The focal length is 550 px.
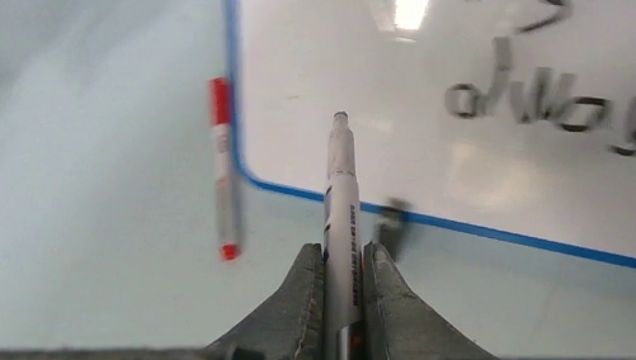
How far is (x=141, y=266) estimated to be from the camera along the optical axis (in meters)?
0.367

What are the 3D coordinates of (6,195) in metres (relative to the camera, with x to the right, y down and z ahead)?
(-0.236, 0.012, 0.427)

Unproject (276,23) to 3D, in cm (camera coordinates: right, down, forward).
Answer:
(-2.3, -8.6, 30.6)

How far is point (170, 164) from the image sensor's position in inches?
15.73

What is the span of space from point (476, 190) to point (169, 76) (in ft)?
0.874

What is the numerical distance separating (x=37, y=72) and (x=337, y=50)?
12.28 inches

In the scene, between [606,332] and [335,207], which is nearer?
[335,207]

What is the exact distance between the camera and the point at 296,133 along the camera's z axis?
326 mm

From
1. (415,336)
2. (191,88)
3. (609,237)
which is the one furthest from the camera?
(191,88)

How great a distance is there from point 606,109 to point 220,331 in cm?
24.5

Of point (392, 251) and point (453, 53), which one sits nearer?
point (453, 53)

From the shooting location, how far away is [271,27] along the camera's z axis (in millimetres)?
308

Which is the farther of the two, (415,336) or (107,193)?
(107,193)

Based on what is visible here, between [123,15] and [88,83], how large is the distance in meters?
0.072

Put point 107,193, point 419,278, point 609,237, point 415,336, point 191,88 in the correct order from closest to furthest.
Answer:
1. point 415,336
2. point 609,237
3. point 419,278
4. point 107,193
5. point 191,88

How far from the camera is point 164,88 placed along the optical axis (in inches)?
17.16

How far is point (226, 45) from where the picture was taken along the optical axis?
17.34 inches

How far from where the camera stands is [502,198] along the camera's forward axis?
285 mm

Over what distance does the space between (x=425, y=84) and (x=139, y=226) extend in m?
0.221

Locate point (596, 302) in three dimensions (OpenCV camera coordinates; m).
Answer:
(0.150, 0.066, 0.283)

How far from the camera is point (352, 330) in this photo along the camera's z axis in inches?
4.28

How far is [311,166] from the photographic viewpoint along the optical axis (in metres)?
0.329

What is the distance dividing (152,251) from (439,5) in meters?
0.240
